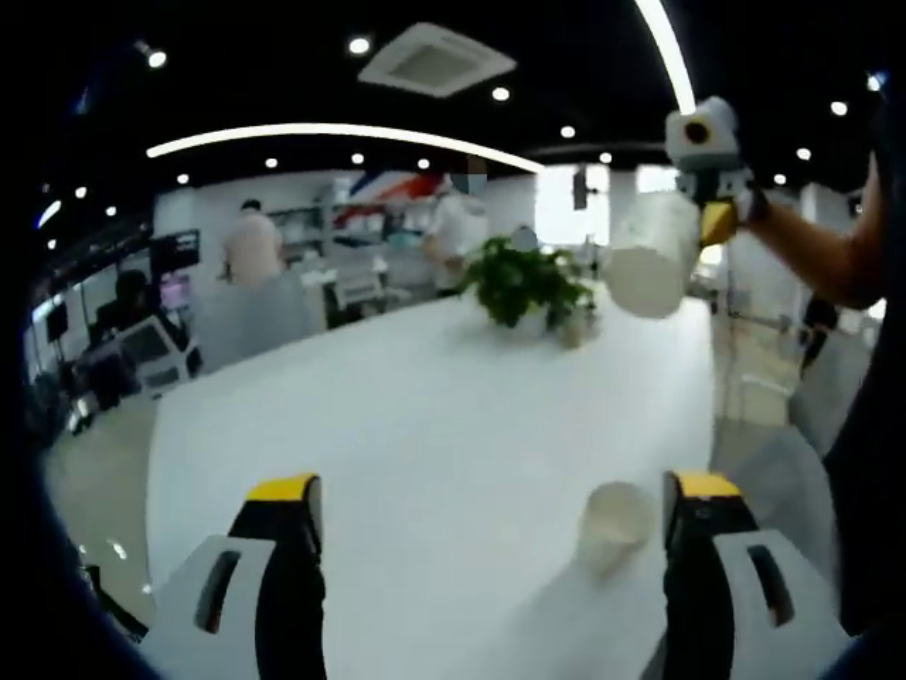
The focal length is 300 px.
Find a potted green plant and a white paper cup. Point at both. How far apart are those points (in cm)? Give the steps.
Potted green plant: at (517, 282), depth ≈ 75.2 cm
White paper cup: at (653, 258), depth ≈ 14.6 cm
Offset across the image ≈ 11.7 cm
Depth offset = 75.2 − 14.6 = 60.6 cm
Distance = √(offset across the image² + depth offset²) = √(11.7² + 60.6²) = 61.7 cm
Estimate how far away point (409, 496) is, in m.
0.37
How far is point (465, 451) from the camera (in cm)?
46.0
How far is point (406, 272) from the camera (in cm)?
320.5
